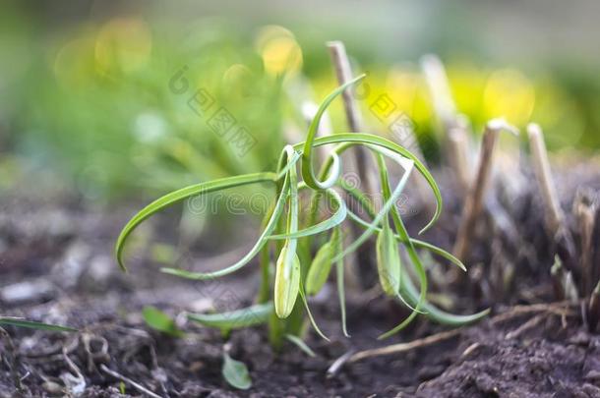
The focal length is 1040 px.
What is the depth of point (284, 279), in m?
0.44
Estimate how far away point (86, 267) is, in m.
0.67
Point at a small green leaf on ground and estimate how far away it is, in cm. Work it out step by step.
Location: (160, 321)
Edge pixels: (142, 310), (182, 335)
Size in pixels = √((182 - 142)² + (335 - 310)²) = 47 px
Actual size ≈ 2.4 cm
Distance = focal length · actual size / size in pixels = 1040 · 2.4 / 47 = 53.1 cm
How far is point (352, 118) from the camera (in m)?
0.55
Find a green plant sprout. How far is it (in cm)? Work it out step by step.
Location: (313, 231)
Edge pixels: (118, 260), (440, 213)
Size in pixels = √((440 - 118)² + (260 - 213)²) = 325 px
Actual size ≈ 14.6 cm
Distance = focal length · actual size / size in pixels = 1040 · 14.6 / 325 = 46.7 cm
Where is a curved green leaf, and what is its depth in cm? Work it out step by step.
Location: (182, 197)
Edge pixels: (117, 238), (272, 173)
Size in pixels = √((272 - 117)² + (238 - 173)²) = 168 px
Actual size ≈ 7.4 cm
Distance = focal length · actual size / size in pixels = 1040 · 7.4 / 168 = 45.8 cm
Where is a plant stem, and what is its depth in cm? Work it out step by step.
Location: (478, 187)
Edge pixels: (458, 258), (498, 119)
Size in pixels = √((498 - 458)² + (258 - 119)²) = 145 px
Actual size ≈ 7.7 cm
Distance = focal length · actual size / size in pixels = 1040 · 7.7 / 145 = 55.2 cm
